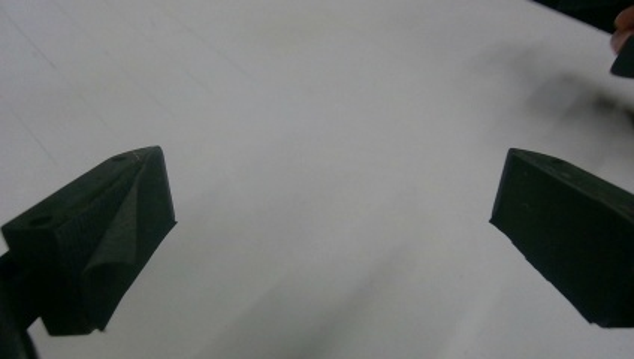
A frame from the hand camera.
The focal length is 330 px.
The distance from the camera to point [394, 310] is 14.1 centimeters.
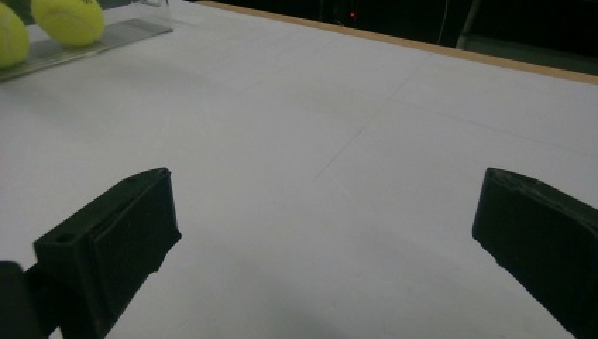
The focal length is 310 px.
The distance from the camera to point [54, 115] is 25.2 centimeters.
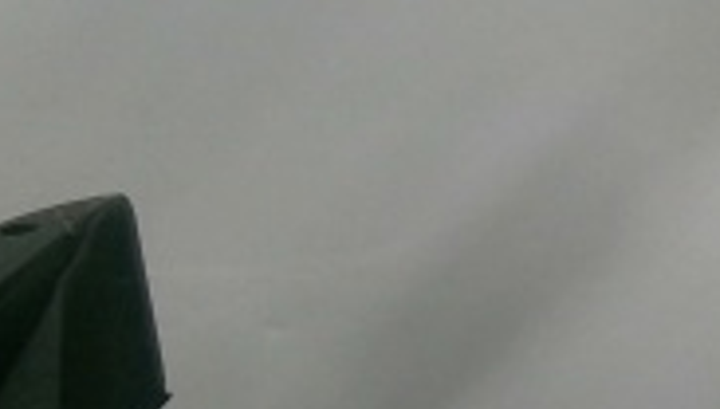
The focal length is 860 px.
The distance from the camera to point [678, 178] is 17.2 centimeters.
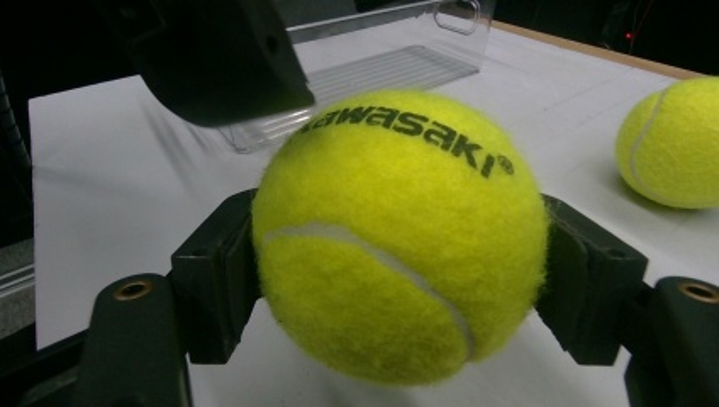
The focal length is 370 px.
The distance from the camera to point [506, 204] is 5.3 centimeters.
